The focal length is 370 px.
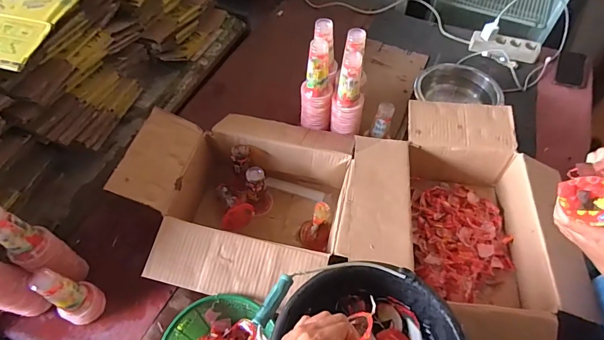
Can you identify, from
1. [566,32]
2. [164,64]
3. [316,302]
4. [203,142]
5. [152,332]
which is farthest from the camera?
[566,32]

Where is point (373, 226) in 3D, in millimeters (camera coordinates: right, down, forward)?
(138, 108, 722)

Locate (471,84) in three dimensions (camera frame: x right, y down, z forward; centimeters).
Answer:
(45.6, -23.0, 102.6)

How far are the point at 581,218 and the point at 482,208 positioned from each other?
14.06 inches

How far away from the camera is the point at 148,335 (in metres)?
0.705

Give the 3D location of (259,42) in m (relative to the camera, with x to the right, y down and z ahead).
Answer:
(-0.142, -0.420, 1.251)

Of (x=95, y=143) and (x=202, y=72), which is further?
(x=202, y=72)

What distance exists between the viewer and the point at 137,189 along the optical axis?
0.727m

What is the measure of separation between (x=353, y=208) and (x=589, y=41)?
144.7 centimetres

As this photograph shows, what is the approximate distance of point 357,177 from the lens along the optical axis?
784 millimetres

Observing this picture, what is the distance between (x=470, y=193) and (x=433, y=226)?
0.135m

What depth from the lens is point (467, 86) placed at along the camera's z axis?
103.3cm

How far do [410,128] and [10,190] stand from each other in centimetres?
85.4

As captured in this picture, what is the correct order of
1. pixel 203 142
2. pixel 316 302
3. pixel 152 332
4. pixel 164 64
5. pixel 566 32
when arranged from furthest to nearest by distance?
pixel 566 32
pixel 164 64
pixel 203 142
pixel 152 332
pixel 316 302

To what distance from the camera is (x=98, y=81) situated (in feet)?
2.865

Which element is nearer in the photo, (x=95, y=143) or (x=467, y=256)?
(x=467, y=256)

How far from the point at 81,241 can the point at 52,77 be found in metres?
0.349

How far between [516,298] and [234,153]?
0.656 m

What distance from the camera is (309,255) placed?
69.1 centimetres

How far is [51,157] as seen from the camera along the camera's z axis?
803 millimetres

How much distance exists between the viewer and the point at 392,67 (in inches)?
46.60

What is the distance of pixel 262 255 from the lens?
2.253ft
